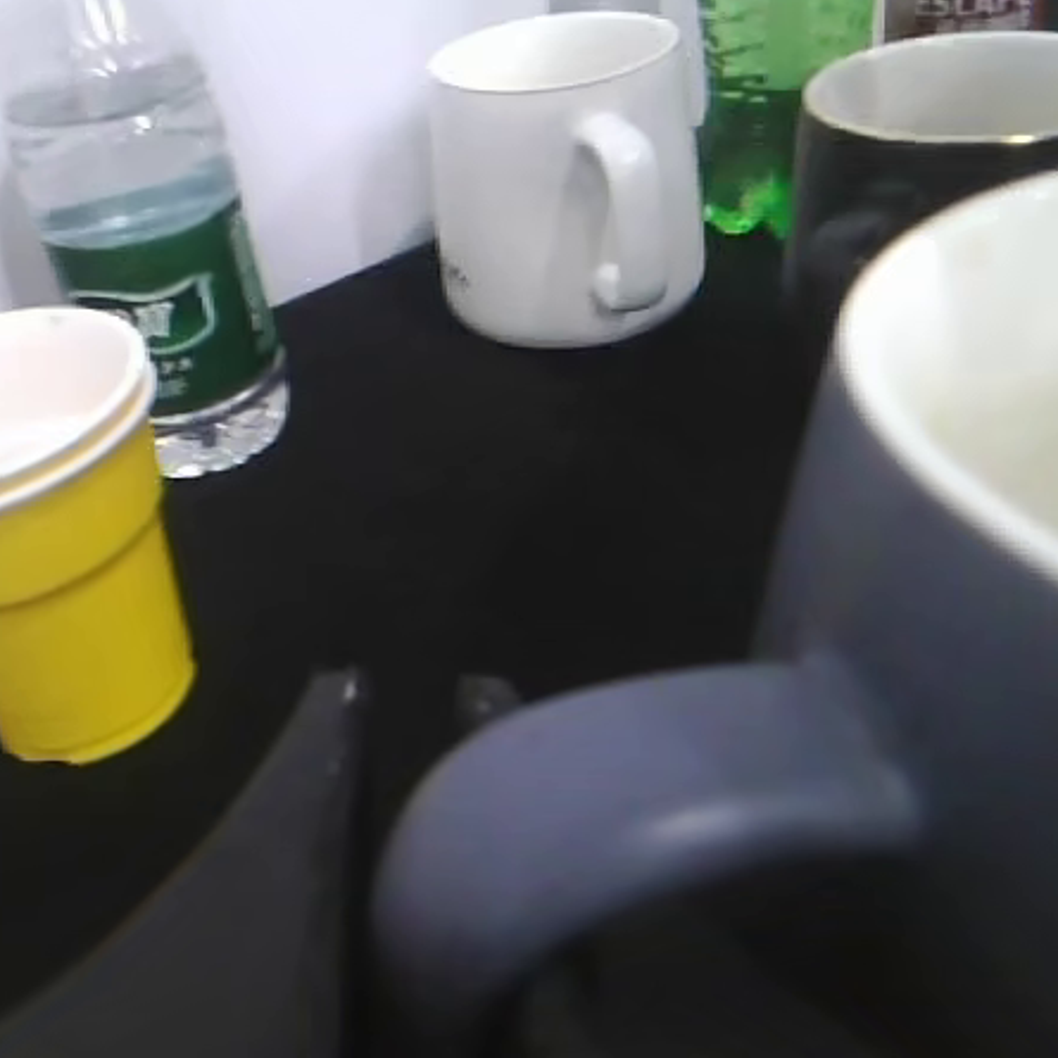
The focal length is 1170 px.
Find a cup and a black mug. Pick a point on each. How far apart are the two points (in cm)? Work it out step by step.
Cup: at (569, 236), depth ≈ 36.5 cm
Black mug: at (866, 172), depth ≈ 27.6 cm
Offset across the image ≈ 5.5 cm
Depth offset = 36.5 - 27.6 = 8.9 cm
Straight-line distance = sqrt(offset across the image^2 + depth offset^2) = sqrt(5.5^2 + 8.9^2) = 10.5 cm
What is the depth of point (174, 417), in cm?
34.3
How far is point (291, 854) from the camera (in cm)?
7.7
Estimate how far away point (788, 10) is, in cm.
39.6
